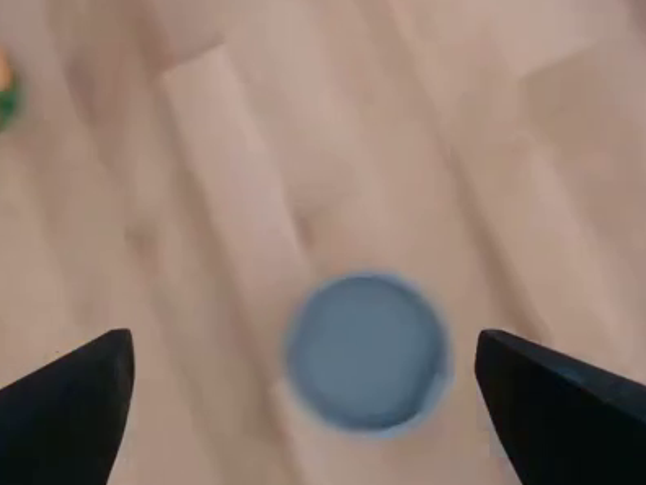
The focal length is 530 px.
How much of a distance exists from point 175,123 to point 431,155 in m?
0.144

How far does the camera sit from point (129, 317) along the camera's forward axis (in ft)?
0.957

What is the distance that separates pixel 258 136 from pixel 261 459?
0.178 m

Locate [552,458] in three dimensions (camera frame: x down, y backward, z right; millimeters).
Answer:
(35, -89, 36)

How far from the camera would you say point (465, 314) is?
290 millimetres

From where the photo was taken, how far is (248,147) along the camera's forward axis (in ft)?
0.976

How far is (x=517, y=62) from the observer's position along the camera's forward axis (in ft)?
0.979

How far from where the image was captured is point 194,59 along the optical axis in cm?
30.1

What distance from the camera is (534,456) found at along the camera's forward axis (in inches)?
3.65

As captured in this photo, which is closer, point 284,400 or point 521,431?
point 521,431

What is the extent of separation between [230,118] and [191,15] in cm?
6.5

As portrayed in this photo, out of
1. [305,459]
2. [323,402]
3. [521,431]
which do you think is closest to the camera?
[521,431]

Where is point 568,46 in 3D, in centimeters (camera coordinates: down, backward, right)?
(-10.3, -29.9, 12.8)

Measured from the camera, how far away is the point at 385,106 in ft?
0.977

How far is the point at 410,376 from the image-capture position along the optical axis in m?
0.209

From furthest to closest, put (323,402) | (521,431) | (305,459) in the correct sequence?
(305,459) → (323,402) → (521,431)

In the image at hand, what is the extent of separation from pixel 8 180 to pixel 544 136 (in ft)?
0.990

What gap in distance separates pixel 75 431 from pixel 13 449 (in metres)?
0.016

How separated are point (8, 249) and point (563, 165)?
313mm

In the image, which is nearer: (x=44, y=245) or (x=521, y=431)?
(x=521, y=431)

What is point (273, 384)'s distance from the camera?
0.289m

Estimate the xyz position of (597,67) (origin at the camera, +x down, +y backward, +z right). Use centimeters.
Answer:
(-9.1, -29.8, 14.3)
